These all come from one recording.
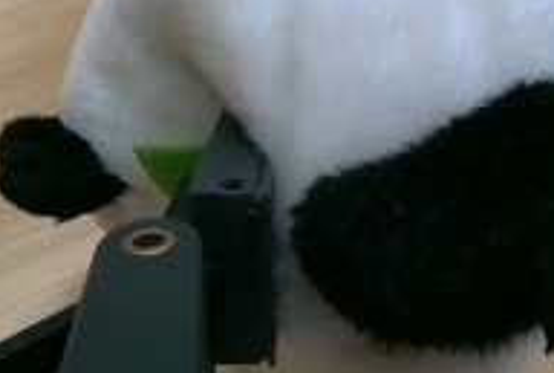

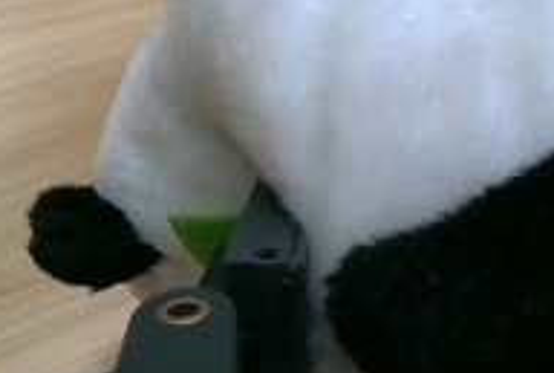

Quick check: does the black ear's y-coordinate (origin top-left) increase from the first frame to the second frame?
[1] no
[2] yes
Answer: 2
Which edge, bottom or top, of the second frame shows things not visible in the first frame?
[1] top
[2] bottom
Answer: 1
